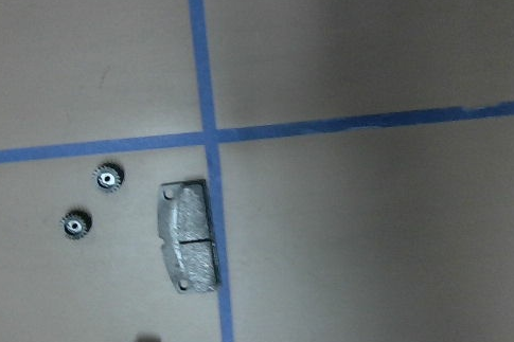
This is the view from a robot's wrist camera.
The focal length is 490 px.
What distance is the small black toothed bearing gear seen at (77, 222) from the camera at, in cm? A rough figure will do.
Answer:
~37cm
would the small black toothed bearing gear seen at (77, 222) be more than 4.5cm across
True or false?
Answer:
false
